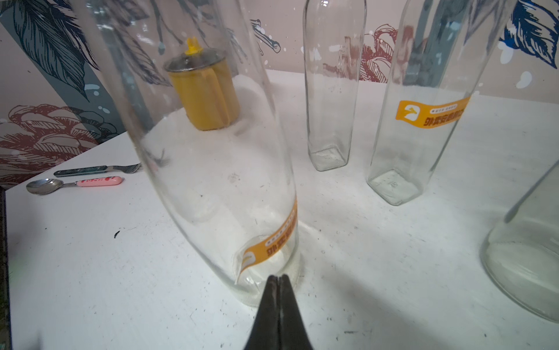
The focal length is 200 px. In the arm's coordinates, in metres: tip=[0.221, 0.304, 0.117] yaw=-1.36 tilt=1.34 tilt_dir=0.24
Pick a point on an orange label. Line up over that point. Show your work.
Orange label: at (424, 115)
Where the gripper would land: (297, 344)
Offset right in the picture ~ 0.125 m
Offset up in the picture ~ 0.117 m
Picture right, in the arm's axes = (cos(yaw), sin(yaw)) = (cos(-1.36), sin(-1.36)) = (0.209, -0.978)
Picture up, in the arm's axes = (-sin(yaw), cos(yaw)) = (0.978, 0.209)
Move = offset right * picture right + offset up * picture up = 0.125 * (0.209, -0.978) + 0.117 * (0.978, 0.209) = (0.141, -0.098) m
New position = tip + move = (0.221, 0.304) + (0.141, -0.098) = (0.362, 0.206) m
Length of the move = sqrt(0.141**2 + (-0.098)**2) = 0.172 m
Lined up to begin with (within 0.02 m)? 0.172 >= 0.02, so no
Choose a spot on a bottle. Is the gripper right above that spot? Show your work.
Bottle: at (332, 18)
Where the gripper would land: (297, 344)
Offset right in the picture ~ 0.063 m
Offset up in the picture ~ 0.192 m
Picture right, in the arm's axes = (cos(yaw), sin(yaw)) = (cos(-1.36), sin(-1.36)) = (0.209, -0.978)
Picture up, in the arm's axes = (-sin(yaw), cos(yaw)) = (0.978, 0.209)
Move = offset right * picture right + offset up * picture up = 0.063 * (0.209, -0.978) + 0.192 * (0.978, 0.209) = (0.201, -0.021) m
New position = tip + move = (0.221, 0.304) + (0.201, -0.021) = (0.422, 0.283) m
Length of the move = sqrt(0.201**2 + (-0.021)**2) = 0.202 m
Lined up (within 0.02 m)? 0.202 >= 0.02, so no
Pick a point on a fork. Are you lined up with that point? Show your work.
Fork: at (131, 169)
Where the gripper would land: (297, 344)
Offset right in the picture ~ -0.297 m
Offset up in the picture ~ 0.247 m
Picture right, in the arm's axes = (cos(yaw), sin(yaw)) = (cos(-1.36), sin(-1.36)) = (0.209, -0.978)
Picture up, in the arm's axes = (-sin(yaw), cos(yaw)) = (0.978, 0.209)
Move = offset right * picture right + offset up * picture up = -0.297 * (0.209, -0.978) + 0.247 * (0.978, 0.209) = (0.179, 0.342) m
New position = tip + move = (0.221, 0.304) + (0.179, 0.342) = (0.400, 0.646) m
Length of the move = sqrt(0.179**2 + 0.342**2) = 0.386 m
Lined up (within 0.02 m)? 0.386 >= 0.02, so no
